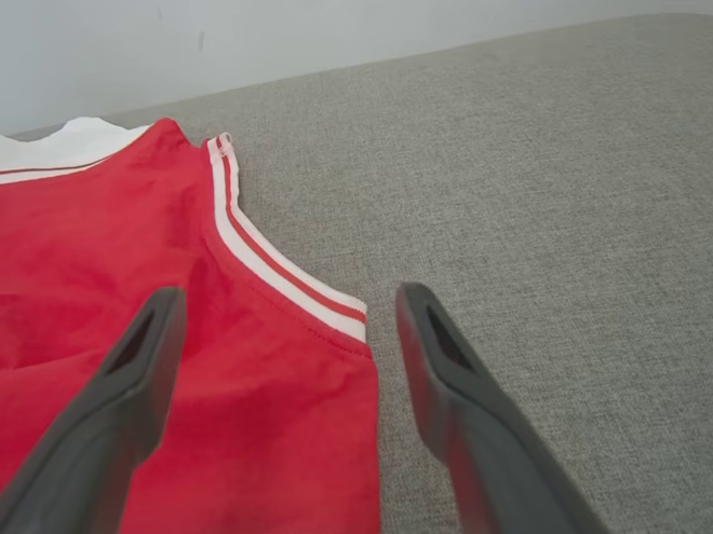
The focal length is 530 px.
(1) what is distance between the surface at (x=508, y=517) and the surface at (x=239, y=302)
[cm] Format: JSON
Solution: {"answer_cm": 14.6}
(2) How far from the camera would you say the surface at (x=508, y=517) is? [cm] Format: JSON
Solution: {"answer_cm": 6.9}
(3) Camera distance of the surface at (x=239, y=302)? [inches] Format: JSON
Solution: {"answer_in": 7.9}
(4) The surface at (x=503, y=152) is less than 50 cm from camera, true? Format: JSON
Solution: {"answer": true}
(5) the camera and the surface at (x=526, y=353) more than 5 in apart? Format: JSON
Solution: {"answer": true}
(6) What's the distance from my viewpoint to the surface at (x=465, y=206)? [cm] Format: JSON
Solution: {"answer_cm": 23.9}
